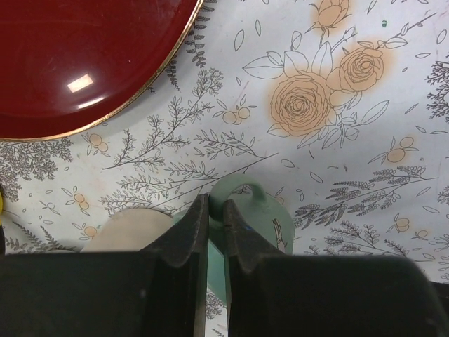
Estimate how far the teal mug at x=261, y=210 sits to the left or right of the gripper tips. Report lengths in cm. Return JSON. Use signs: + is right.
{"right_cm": 2.7}

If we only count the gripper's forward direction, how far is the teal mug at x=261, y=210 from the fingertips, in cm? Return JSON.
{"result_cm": 0.8}

